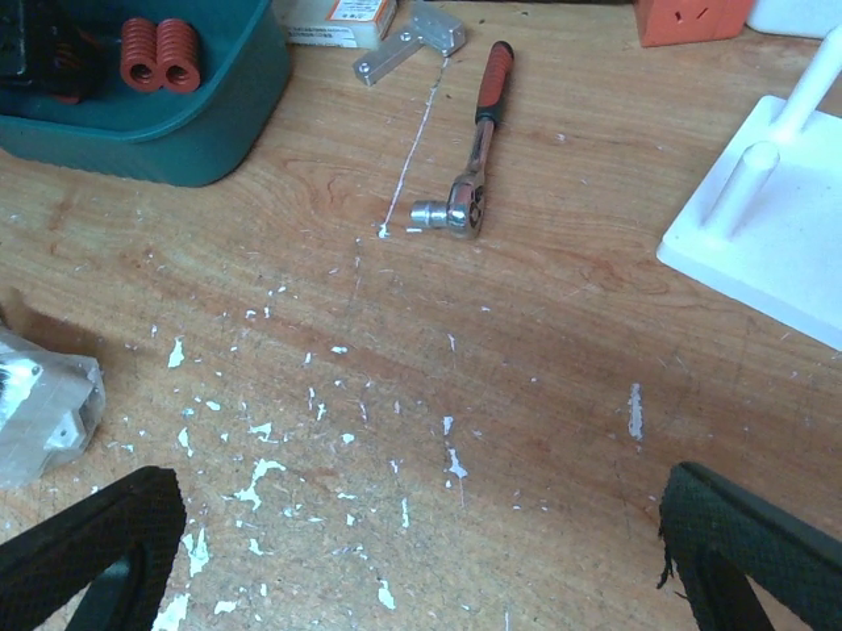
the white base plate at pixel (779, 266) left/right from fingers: Right by 0.172 metres.
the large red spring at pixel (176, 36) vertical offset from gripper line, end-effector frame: Up by 0.087 metres.
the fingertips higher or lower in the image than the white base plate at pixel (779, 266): Lower.
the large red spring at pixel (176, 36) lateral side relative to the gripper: Left.
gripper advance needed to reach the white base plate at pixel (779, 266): 0.162 metres.
